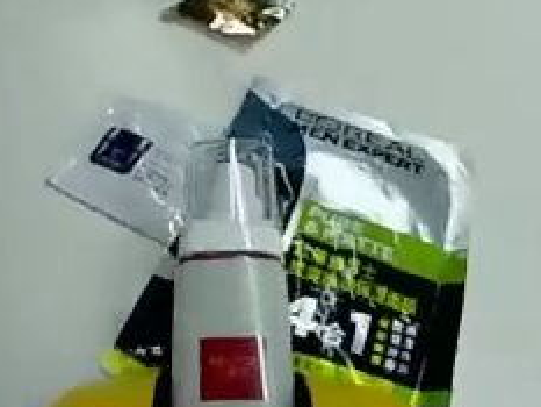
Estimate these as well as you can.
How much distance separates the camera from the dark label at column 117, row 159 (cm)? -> 20.7 cm
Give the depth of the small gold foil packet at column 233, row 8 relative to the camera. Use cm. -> 30.0 cm
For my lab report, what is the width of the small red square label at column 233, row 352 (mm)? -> 13 mm
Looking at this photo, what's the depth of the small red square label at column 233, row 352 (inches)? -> 4.1 in
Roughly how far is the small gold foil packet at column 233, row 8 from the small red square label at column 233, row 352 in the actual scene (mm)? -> 241 mm
